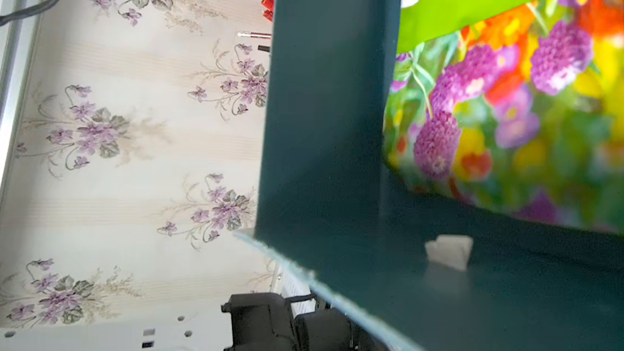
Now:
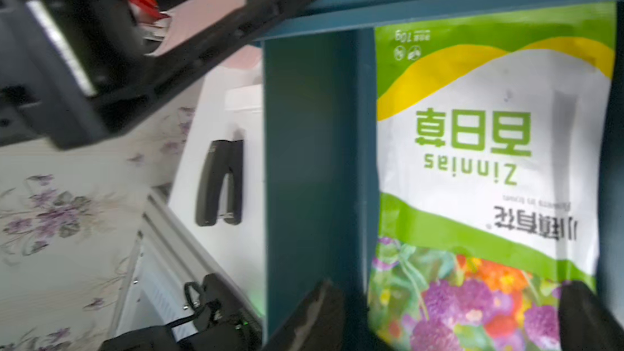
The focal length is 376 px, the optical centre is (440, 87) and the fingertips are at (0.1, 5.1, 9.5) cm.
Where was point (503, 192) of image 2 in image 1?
out of view
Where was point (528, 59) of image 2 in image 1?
out of view
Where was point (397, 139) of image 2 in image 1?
out of view
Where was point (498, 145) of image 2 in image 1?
out of view
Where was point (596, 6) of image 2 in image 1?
out of view
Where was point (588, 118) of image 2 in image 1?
out of view
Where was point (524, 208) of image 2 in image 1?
out of view
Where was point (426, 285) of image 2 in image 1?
[433, 84]
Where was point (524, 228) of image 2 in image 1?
out of view
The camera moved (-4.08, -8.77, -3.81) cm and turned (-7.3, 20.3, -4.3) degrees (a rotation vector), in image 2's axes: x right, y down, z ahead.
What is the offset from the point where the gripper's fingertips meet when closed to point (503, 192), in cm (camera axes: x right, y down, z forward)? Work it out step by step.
Same point in image 1: out of view, so can't triangulate
Depth by eye: about 15.8 cm
Right of the camera: about 2.6 cm
Down from the camera: about 4.1 cm
From the fingertips = (right, down, depth) - fingertips = (2.6, 4.1, 15.8) - (0.1, 5.1, 9.5) = (2.5, -1.0, 6.3) cm
Between the fingers? no
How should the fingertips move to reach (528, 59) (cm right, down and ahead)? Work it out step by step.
Same point in image 1: out of view, so can't triangulate
Depth by eye: about 15.4 cm
Right of the camera = (x - centre x) * depth / focal length = (528 - 440) * 15.4 / 376 = 3.6 cm
Down from the camera = (y - centre y) * depth / focal length = (59 - 87) * 15.4 / 376 = -1.1 cm
From the fingertips = (right, down, depth) - fingertips = (3.6, -1.1, 15.4) - (0.1, 5.1, 9.5) = (3.5, -6.2, 5.9) cm
Between the fingers? no
